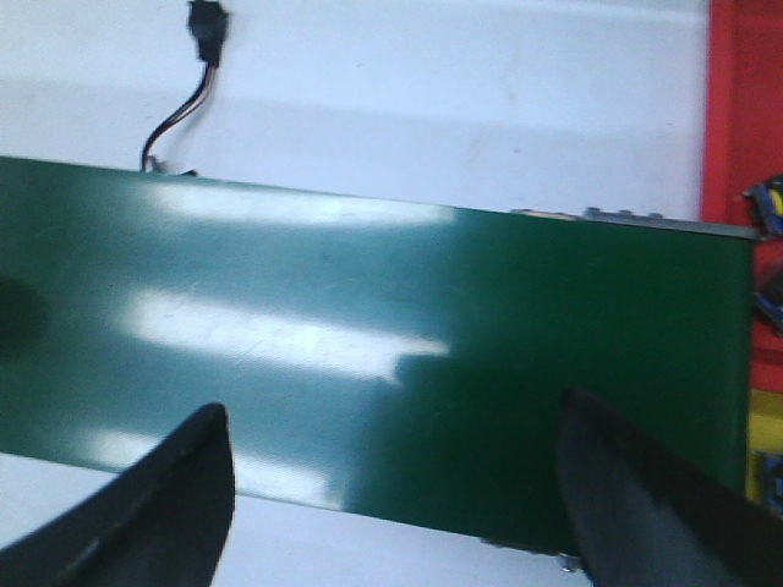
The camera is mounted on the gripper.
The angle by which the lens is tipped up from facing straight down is 8°.
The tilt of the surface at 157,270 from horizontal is 1°.
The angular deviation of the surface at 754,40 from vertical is 89°.
